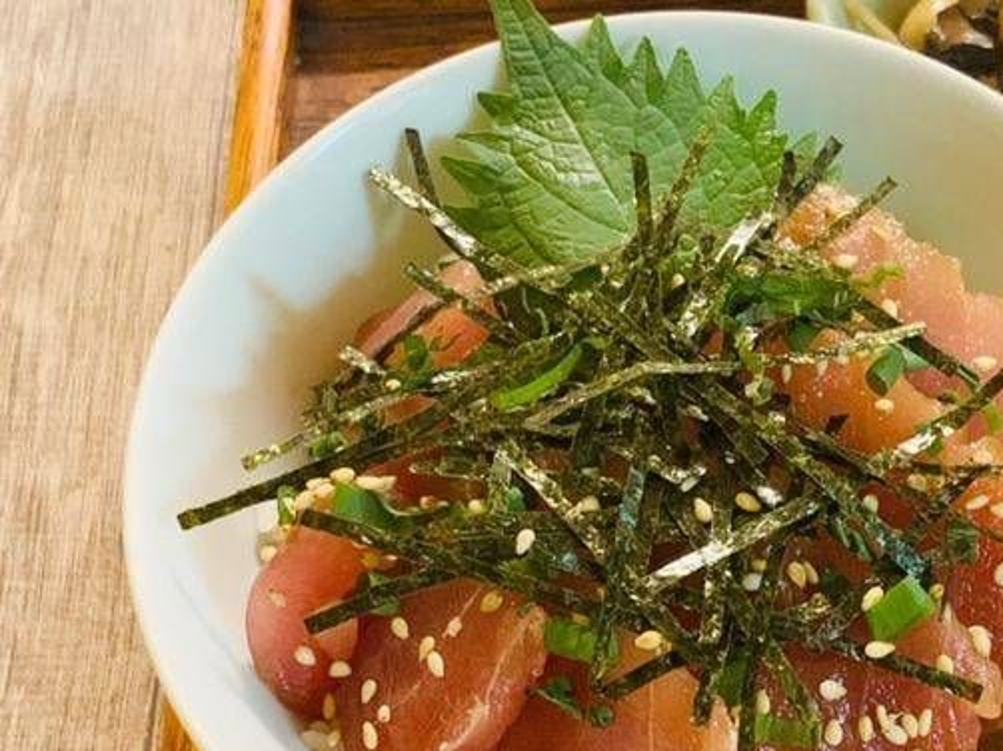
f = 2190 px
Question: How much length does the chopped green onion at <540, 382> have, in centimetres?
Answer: 1.4

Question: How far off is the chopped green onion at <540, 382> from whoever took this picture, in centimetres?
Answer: 29.6

